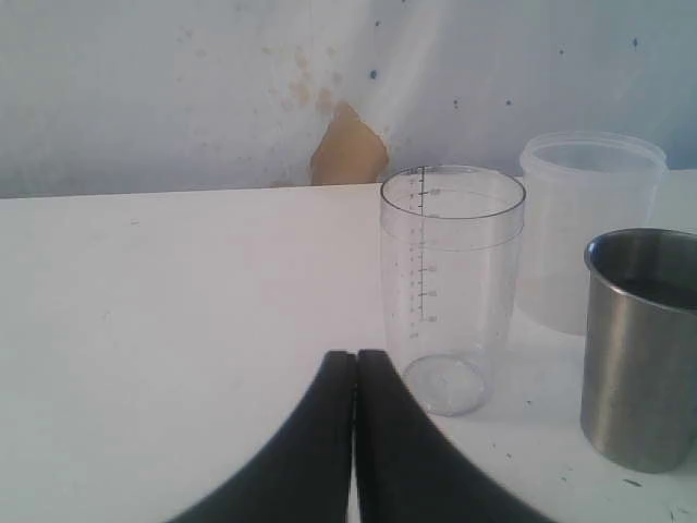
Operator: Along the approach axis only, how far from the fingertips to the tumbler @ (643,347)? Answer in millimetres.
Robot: 133 mm
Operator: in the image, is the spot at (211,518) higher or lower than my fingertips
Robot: lower
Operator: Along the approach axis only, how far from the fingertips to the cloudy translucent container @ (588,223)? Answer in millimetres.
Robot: 251 mm
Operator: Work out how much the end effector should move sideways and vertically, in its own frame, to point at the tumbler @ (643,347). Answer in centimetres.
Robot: right by 14.6 cm; down by 7.4 cm
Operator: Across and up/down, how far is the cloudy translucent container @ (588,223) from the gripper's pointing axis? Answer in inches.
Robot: right by 6.5 in; down by 2.0 in
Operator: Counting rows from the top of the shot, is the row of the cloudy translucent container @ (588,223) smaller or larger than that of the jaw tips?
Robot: smaller
